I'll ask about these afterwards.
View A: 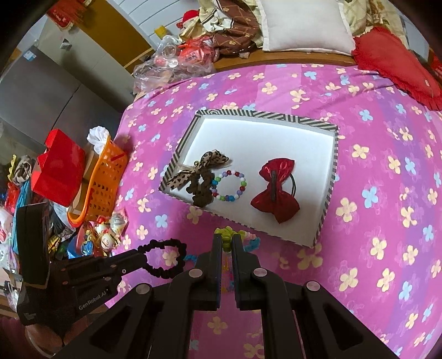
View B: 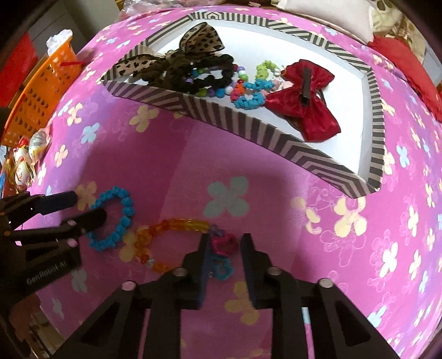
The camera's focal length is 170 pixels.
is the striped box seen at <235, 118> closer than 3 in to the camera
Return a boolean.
False
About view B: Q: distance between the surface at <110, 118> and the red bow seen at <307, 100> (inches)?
The distance is about 9.0 in.
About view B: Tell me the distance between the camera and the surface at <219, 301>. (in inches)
Its depth is about 4.7 in.
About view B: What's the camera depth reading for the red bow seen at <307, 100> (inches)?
Around 4.9 in.
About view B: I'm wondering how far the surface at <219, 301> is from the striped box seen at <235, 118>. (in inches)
It's about 5.7 in.
